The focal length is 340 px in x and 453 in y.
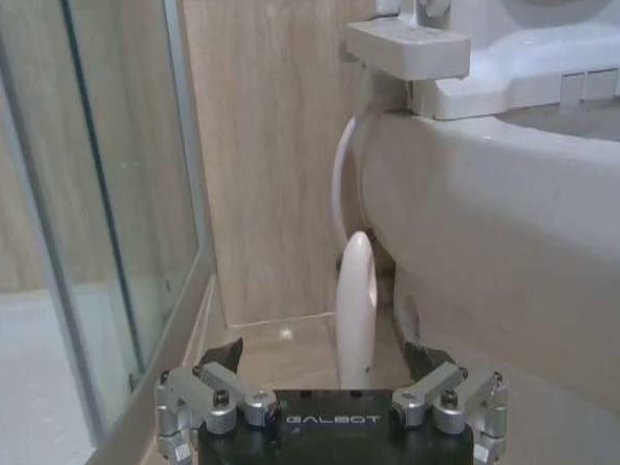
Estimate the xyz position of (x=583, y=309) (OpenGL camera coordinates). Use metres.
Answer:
(0.237, -0.050, -0.291)

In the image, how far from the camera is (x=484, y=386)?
0.13 m

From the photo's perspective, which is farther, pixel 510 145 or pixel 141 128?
pixel 141 128

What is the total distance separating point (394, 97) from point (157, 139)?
44.0 centimetres

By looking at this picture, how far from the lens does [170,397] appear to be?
13.8 cm

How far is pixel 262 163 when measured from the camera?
2.548 feet

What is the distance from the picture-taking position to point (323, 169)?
2.606ft

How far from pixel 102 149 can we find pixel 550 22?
0.61 m

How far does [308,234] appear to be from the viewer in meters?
0.82

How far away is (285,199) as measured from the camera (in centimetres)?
79.2

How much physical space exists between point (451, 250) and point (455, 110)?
0.433ft

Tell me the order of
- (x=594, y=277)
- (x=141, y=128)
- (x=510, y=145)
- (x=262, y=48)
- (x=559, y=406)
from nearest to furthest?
(x=594, y=277) < (x=510, y=145) < (x=559, y=406) < (x=141, y=128) < (x=262, y=48)

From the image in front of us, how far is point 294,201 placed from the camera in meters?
0.80

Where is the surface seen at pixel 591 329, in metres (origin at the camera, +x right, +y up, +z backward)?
(0.246, -0.063, -0.293)

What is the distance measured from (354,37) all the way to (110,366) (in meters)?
0.47

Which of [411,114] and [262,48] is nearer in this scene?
[411,114]

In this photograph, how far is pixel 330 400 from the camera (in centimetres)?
12.9
